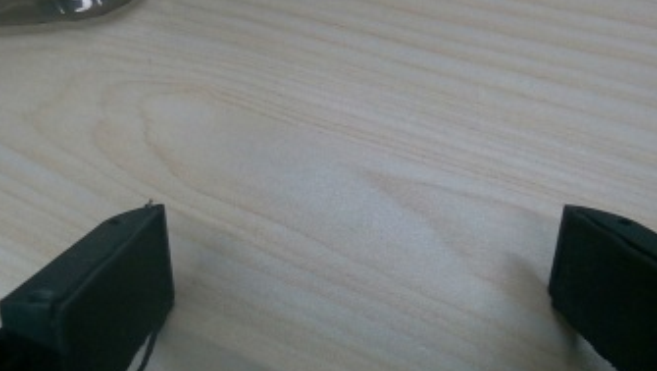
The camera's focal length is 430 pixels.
what depth is the point at [224, 262] at
Measure in centimetres. No need to be exact. Digits only.
11

Can you estimate how far the point at [118, 356] is from the point at [373, 95] in centimetres? No need to be exact. Digits only.
10

Depth-wise, the point at [118, 275] or the point at [373, 95]: which comes first?
point at [118, 275]

Guess how far the point at [601, 158] is from the lens. Measure in centimetres. No need to be exact. Digits only.
12

Between the point at [118, 356] and the point at [367, 122], how much farther out is the latter in centimetres? No need to be exact. Digits only.
6

Guess how far the point at [169, 75] is from the lens. Measure in centimetres. No need to be exact. Digits only.
13

